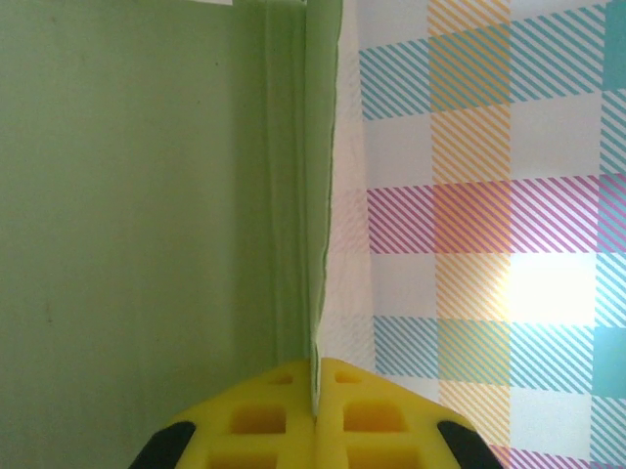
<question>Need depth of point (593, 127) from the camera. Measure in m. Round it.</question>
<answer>0.41 m</answer>
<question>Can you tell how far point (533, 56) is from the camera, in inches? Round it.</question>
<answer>17 in</answer>
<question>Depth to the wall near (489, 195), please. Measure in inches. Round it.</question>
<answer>18 in</answer>
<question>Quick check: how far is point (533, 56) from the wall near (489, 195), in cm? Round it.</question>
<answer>16 cm</answer>
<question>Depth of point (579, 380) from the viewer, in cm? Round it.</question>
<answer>46 cm</answer>
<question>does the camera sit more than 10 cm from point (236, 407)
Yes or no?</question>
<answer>no</answer>
